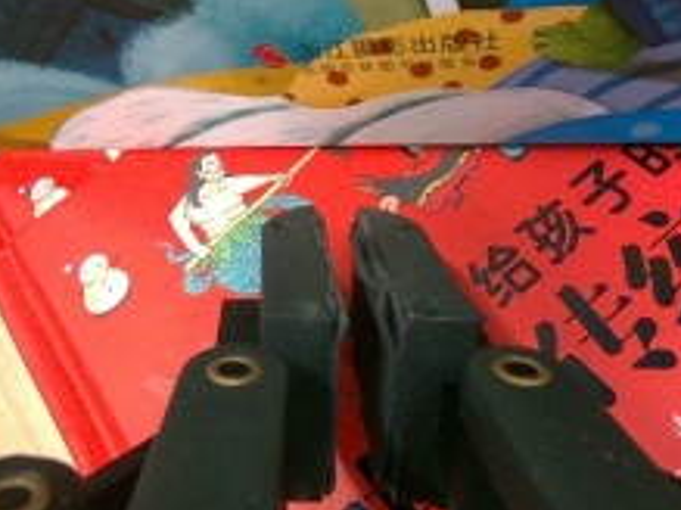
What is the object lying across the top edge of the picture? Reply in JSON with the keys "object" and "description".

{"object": "book", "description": "illustrated cover with blue, yellow and pale pink areas and Chinese text"}

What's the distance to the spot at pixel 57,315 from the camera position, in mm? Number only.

127

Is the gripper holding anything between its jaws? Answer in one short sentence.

No, there is nothing held between the gripper's jaws.

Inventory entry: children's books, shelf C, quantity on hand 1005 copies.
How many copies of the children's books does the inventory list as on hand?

1005 copies

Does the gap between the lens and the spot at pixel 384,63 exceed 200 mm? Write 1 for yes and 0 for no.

0

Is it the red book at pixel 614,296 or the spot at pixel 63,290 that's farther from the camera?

spot at pixel 63,290

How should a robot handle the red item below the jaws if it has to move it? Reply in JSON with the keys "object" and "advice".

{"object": "red book", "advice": "Take the book lying on top of it away first, then grip it by an edge so the cover stays closed, and avoid bending or scratching it."}

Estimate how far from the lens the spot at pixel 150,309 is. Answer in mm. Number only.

123

